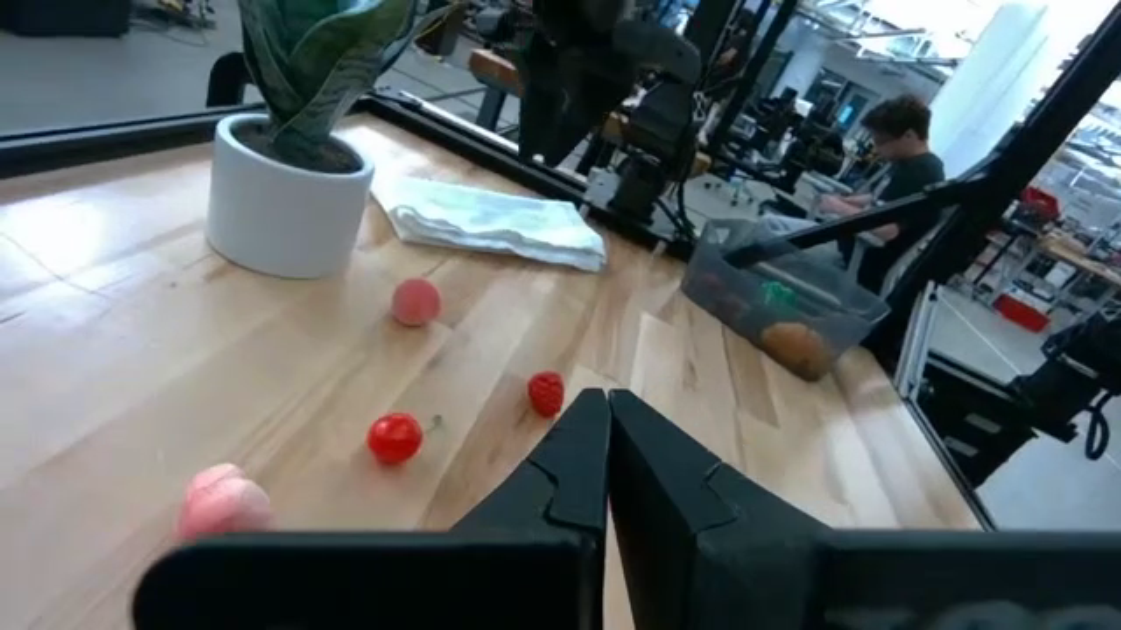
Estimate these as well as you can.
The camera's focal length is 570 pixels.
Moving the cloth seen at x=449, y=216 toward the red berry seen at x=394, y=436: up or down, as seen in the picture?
down

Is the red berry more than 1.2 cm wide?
yes

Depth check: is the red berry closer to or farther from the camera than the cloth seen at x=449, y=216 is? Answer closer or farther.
closer

